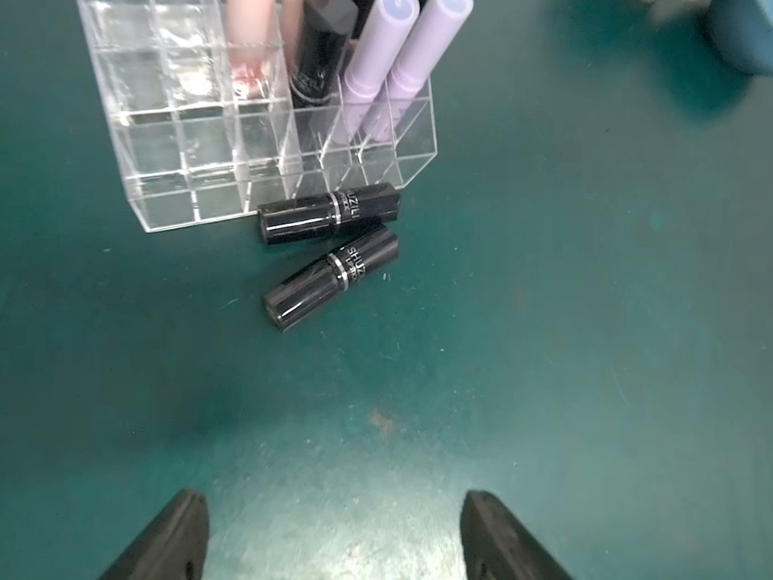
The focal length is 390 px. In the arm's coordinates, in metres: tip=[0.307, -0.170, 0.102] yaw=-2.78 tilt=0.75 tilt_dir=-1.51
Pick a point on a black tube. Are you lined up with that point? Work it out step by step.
Black tube: pixel (327, 277)
Spot straight below the gripper: (282, 458)
Gap right in the image ≈ 0.018 m
Gap up in the image ≈ 0.080 m
Image right, in the arm's axes = (cos(yaw), sin(yaw)) = (cos(-2.78), sin(-2.78)) = (-0.935, -0.354)
Image up, in the arm's axes = (-sin(yaw), cos(yaw)) = (0.354, -0.935)
Move = gap right × image right + gap up × image up = 0.018 × (-0.935, -0.354) + 0.080 × (0.354, -0.935) = (0.011, -0.081) m
Goal = tip + move = (0.307, -0.170) + (0.011, -0.081) = (0.318, -0.251) m
Distance to move = √(0.011² + (-0.081)²) = 0.082 m
Lined up (within 0.02 m)? 0.082 ≥ 0.02, so no
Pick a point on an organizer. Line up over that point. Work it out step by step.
Organizer: pixel (281, 156)
Spot straight below the gripper: (282, 458)
Gap right in the image ≈ -0.006 m
Gap up in the image ≈ 0.140 m
Image right, in the arm's axes = (cos(yaw), sin(yaw)) = (cos(-2.78), sin(-2.78)) = (-0.935, -0.354)
Image up, in the arm's axes = (-sin(yaw), cos(yaw)) = (0.354, -0.935)
Move = gap right × image right + gap up × image up = -0.006 × (-0.935, -0.354) + 0.140 × (0.354, -0.935) = (0.055, -0.129) m
Goal = tip + move = (0.307, -0.170) + (0.055, -0.129) = (0.362, -0.299) m
Distance to move = √(0.055² + (-0.129)²) = 0.140 m
Already lined up (within 0.02 m)? 0.140 ≥ 0.02, so no
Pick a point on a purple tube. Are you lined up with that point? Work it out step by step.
Purple tube: pixel (447, 10)
Spot straight below the gripper: (282, 458)
Gap right in the image ≈ 0.045 m
Gap up in the image ≈ 0.159 m
Image right, in the arm's axes = (cos(yaw), sin(yaw)) = (cos(-2.78), sin(-2.78)) = (-0.935, -0.354)
Image up, in the arm's axes = (-sin(yaw), cos(yaw)) = (0.354, -0.935)
Move = gap right × image right + gap up × image up = 0.045 × (-0.935, -0.354) + 0.159 × (0.354, -0.935) = (0.014, -0.165) m
Goal = tip + move = (0.307, -0.170) + (0.014, -0.165) = (0.321, -0.335) m
Distance to move = √(0.014² + (-0.165)²) = 0.166 m
Lined up (within 0.02 m)? 0.166 ≥ 0.02, so no
